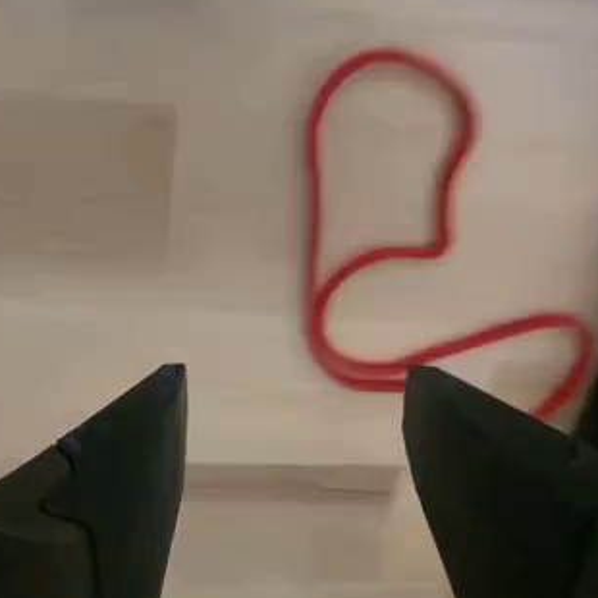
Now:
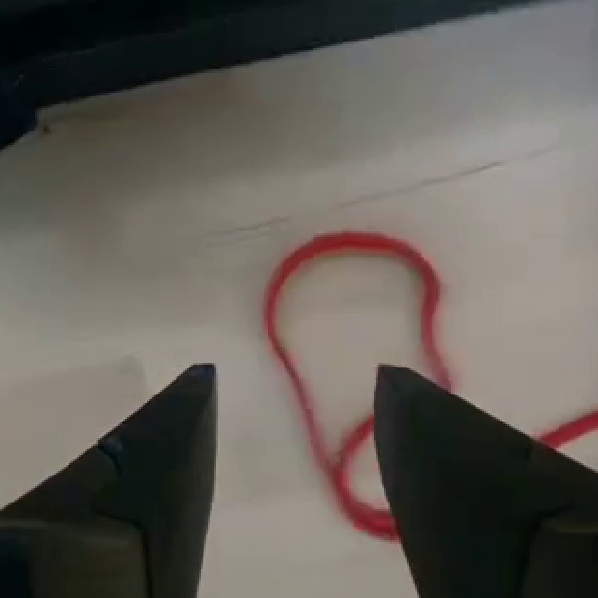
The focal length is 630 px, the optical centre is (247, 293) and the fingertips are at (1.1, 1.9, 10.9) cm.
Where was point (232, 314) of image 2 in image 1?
[283, 95]
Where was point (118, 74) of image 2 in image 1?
out of view
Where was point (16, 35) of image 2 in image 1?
out of view
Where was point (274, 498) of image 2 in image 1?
[250, 313]
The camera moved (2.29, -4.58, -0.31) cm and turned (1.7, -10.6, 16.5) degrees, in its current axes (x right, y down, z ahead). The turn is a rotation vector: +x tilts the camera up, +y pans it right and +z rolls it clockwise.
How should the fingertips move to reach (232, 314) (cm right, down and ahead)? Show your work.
Same point in image 1: (283, 95)
Lens distortion: small
Without the rotation = (283, 95) rotated by (-1.7, 10.6, -16.5) degrees = (343, 93)
Shift in y = 93 − 314 = -221 px
Pixels from centre = 93 − 293 = -200 px
Depth = (focal length × move down − pixels from centre × move ahead) / shift = (630 × (-4.58) − (-200) × (-0.31)) / (-221) = (-2885.4 − 62) / (-221) = -2947.4 / (-221) = 13.3 cm
Right of the camera = (x − centre x) × depth / focal length = (232 − 247) × 13.3 / 630 = -0.3 cm
Down from the camera = (y − centre y) × depth / focal length = (314 − 293) × 13.3 / 630 = 0.4 cm
Offset = (right, down, depth) − fingertips = (-0.3, 0.4, 13.3) − (1.1, 1.9, 10.9) = (-1.4, -1.5, 2.4) cm
Between the fingers? no
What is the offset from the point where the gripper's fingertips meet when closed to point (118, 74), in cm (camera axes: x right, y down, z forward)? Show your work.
Same point in image 1: out of view, so can't triangulate
Depth ≈ 9.4 cm
Right of the camera = (x − centre x) × depth / focal length = (118 − 247) × 9.4 / 630 = -1.9 cm
Down from the camera = (y − centre y) × depth / focal length = (74 − 293) × 9.4 / 630 = -3.3 cm
Offset = (right, down, depth) − fingertips = (-1.9, -3.3, 9.4) − (1.1, 1.9, 10.9) = (-3.0, -5.2, -1.5) cm
Between the fingers? no
